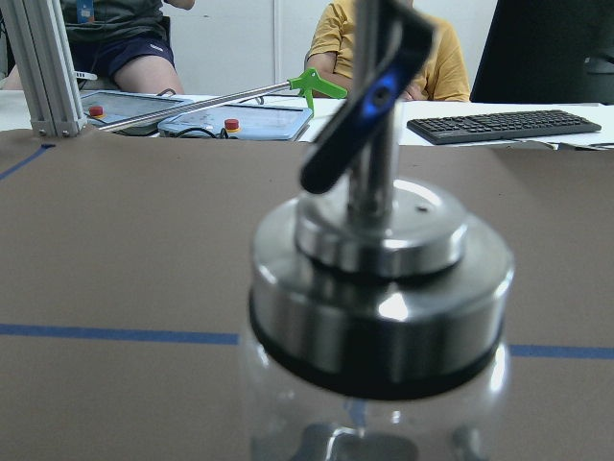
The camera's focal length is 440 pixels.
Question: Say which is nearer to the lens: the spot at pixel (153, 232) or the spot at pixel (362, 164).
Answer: spot at pixel (362, 164)

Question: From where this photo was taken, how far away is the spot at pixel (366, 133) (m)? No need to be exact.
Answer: 0.13

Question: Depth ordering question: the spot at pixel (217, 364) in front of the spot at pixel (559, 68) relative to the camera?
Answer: yep

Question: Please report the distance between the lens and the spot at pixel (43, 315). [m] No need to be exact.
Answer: 0.31

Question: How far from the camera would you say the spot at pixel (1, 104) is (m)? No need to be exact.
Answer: 1.17

